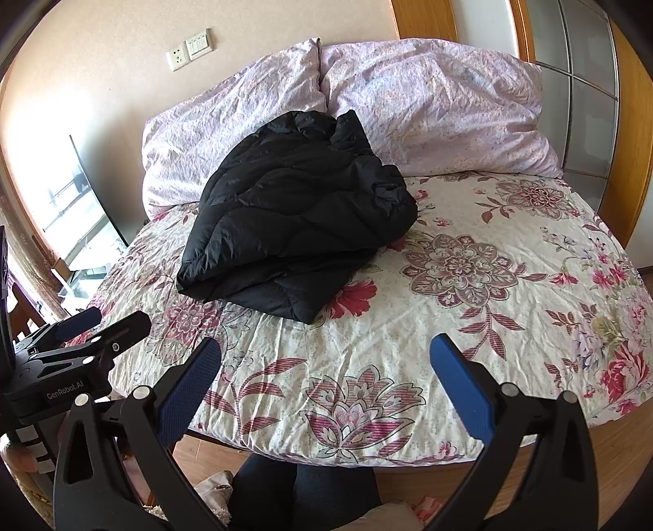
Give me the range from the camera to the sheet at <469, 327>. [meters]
0.224 meters
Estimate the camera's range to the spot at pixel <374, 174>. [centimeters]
31.6 centimeters
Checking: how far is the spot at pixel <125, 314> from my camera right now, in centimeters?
36.2 centimeters
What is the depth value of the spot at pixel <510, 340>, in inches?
7.7 inches
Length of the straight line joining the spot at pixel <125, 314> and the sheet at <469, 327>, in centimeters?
54.8 centimeters
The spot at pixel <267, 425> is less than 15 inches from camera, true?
yep
